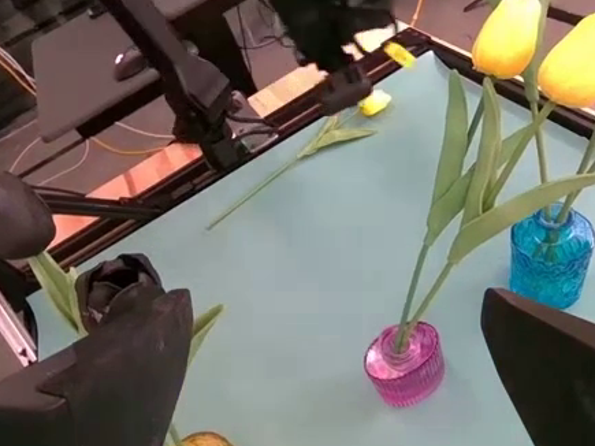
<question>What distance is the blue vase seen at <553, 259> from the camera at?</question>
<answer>0.361 metres.</answer>
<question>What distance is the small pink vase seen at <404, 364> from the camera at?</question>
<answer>0.352 metres.</answer>
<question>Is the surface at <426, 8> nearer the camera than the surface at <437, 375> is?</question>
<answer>No.</answer>
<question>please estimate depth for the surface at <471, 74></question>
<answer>0.639 metres.</answer>
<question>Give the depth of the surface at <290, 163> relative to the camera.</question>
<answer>0.647 metres.</answer>
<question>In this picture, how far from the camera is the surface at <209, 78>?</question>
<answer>0.590 metres.</answer>
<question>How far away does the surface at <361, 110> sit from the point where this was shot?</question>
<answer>0.671 metres.</answer>
